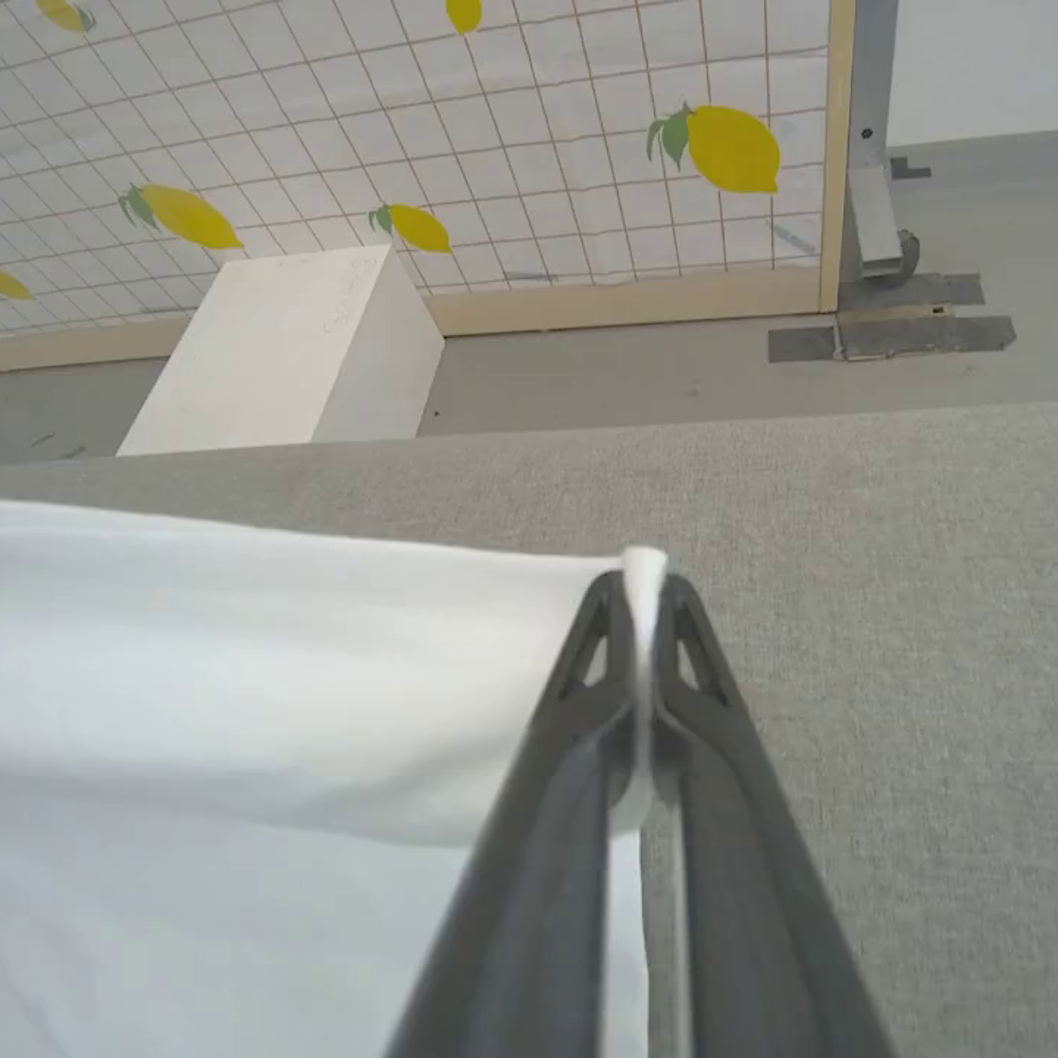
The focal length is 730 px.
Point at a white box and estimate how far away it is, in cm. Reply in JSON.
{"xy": [294, 354], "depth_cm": 73.4}
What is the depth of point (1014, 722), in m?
0.215
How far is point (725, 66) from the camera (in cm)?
59.7
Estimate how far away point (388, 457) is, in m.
0.341
